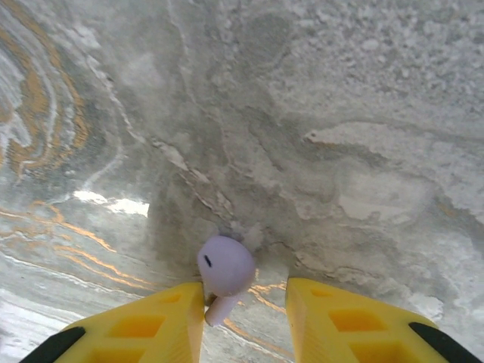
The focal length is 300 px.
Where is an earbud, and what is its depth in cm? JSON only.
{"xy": [225, 262], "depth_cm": 8.0}
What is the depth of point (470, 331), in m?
0.10
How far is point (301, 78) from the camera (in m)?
0.07
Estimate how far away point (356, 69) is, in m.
0.07
